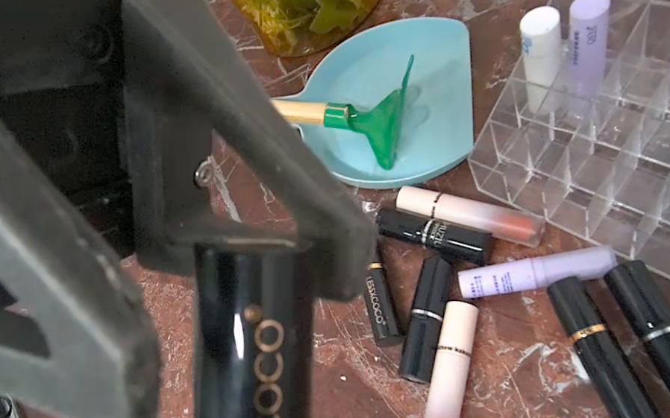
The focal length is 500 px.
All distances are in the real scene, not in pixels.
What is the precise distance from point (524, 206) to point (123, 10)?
0.296 metres

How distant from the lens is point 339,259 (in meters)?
0.093

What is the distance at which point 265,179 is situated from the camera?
9.9 centimetres

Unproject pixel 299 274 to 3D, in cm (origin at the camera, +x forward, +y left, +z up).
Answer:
(7.7, 0.6, -0.9)

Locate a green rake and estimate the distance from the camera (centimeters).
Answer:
(381, 121), 41.4 centimeters

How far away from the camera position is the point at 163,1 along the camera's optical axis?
0.379 feet

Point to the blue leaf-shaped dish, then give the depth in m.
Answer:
(438, 52), 0.439 m

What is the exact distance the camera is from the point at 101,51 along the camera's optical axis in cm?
11.4

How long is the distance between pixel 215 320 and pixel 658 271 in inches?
11.91

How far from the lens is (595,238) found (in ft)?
1.080

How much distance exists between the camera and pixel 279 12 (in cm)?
48.7

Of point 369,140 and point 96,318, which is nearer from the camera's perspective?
point 96,318

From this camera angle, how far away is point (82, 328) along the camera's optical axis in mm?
56

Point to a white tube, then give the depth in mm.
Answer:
[541, 52], 313 mm

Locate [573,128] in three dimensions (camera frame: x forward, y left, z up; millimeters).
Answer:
(344, -141, 44)

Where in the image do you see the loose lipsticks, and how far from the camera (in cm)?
(447,383), 30.5 cm

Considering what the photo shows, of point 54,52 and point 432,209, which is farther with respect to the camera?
point 432,209

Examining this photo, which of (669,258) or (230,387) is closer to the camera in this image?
(230,387)

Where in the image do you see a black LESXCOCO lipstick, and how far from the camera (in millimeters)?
(248,399), 73 millimeters

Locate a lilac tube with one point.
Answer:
[588, 37]

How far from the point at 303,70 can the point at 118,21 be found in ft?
1.291

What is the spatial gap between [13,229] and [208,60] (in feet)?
0.196

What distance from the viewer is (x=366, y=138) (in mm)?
426
